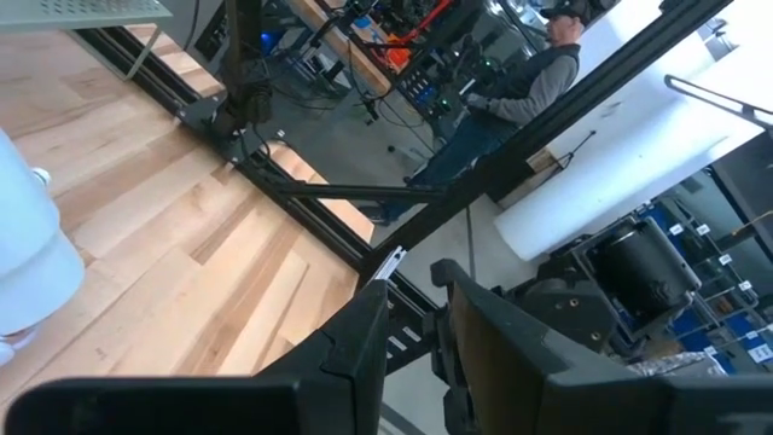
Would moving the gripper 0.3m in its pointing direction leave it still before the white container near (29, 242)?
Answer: No
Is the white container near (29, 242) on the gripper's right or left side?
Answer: Left
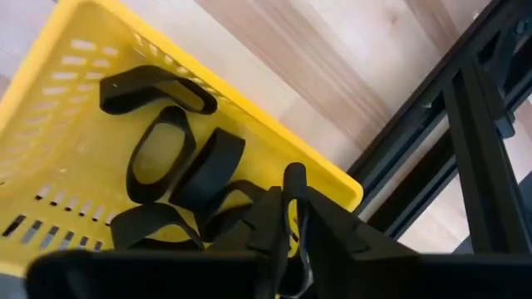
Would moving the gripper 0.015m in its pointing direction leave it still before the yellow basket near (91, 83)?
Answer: Yes
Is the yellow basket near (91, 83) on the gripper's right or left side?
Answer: Left
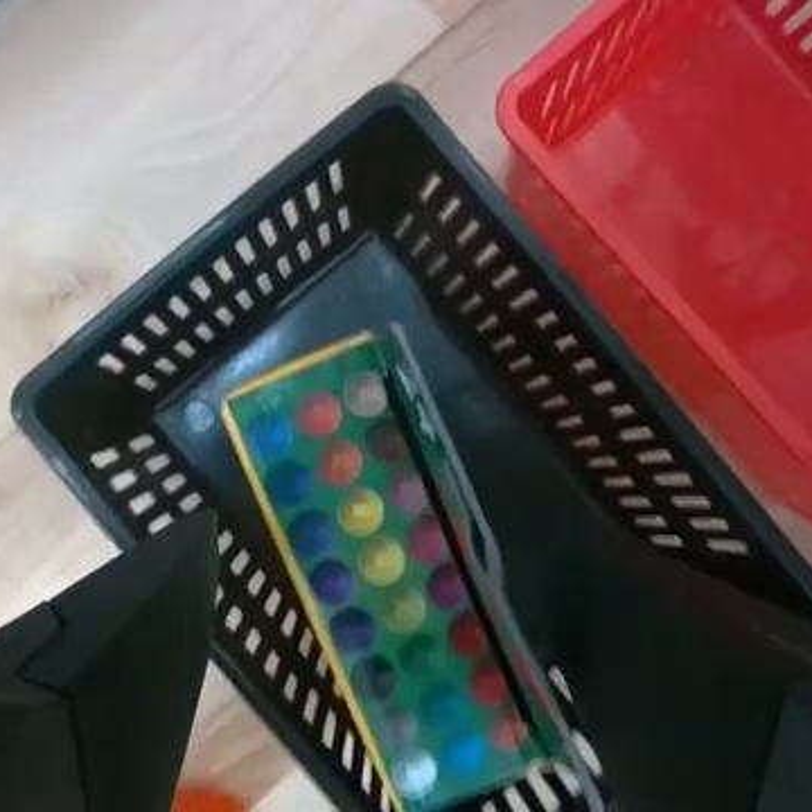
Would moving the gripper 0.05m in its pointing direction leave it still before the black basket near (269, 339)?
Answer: Yes
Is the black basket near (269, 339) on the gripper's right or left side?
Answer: Left
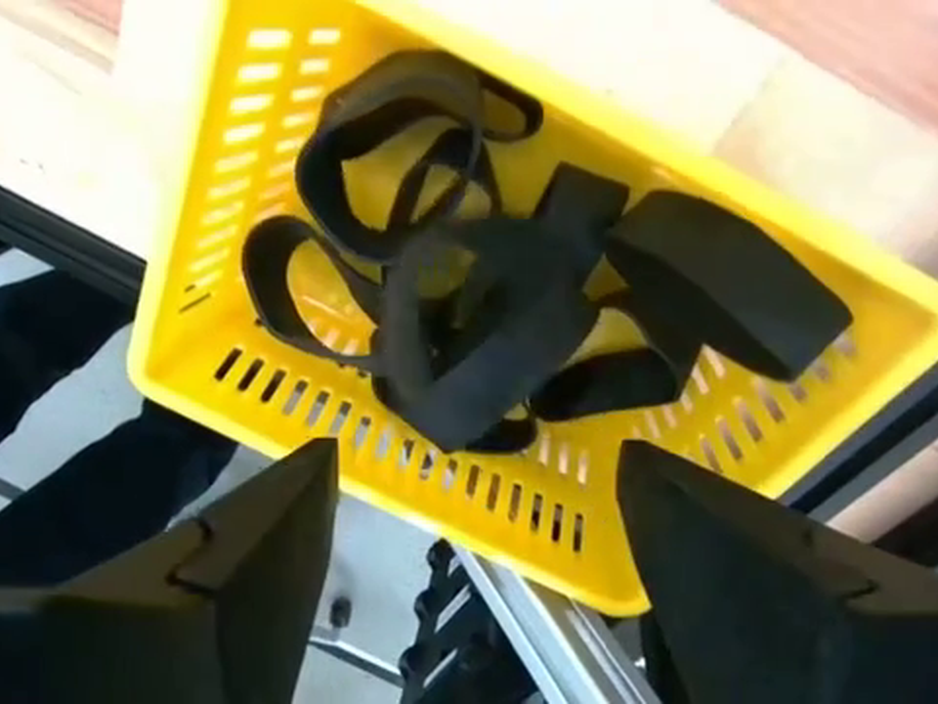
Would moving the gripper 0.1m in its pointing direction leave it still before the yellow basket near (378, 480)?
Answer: No
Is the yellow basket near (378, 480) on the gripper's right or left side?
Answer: Left
